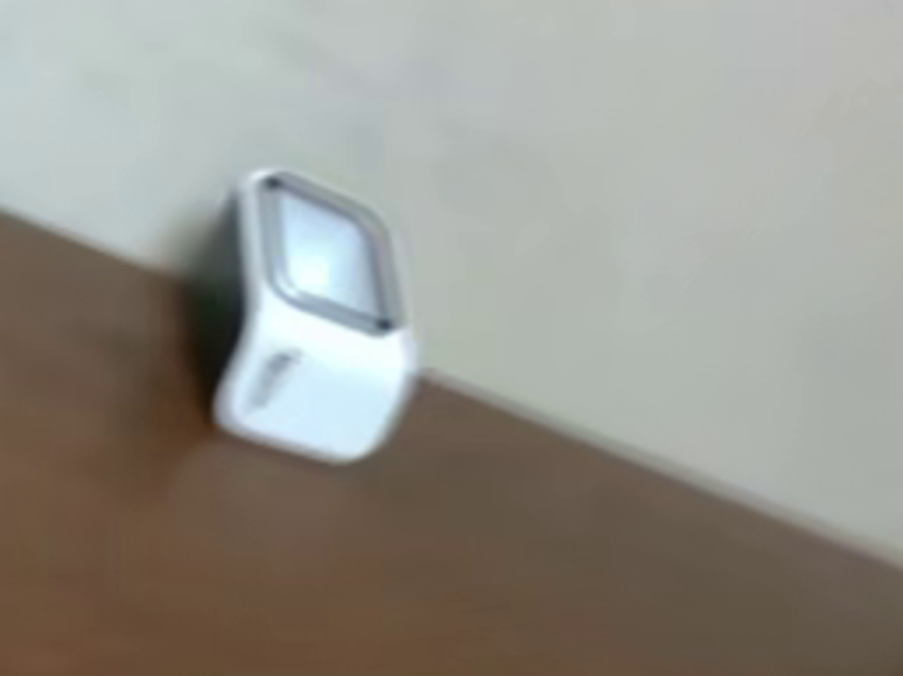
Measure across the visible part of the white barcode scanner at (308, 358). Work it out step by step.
Actual size: about 14.2 cm
Opposite edges: (296, 177), (316, 457)
Apparent size = sqrt((316 - 296)^2 + (457 - 177)^2) = 281 px
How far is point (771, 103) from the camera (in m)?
0.674
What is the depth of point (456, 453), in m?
0.654
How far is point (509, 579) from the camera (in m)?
0.568
